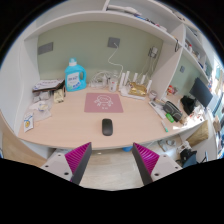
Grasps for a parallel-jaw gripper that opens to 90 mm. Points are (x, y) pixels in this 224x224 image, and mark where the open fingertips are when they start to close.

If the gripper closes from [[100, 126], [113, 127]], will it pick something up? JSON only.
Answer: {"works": true}

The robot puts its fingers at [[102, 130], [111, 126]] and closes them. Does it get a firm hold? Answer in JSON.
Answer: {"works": false, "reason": "too_narrow"}

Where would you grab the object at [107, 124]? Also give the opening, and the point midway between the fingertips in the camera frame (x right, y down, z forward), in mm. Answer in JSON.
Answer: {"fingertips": [[100, 127], [114, 127]], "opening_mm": 78, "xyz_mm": [-28, 87, 480]}

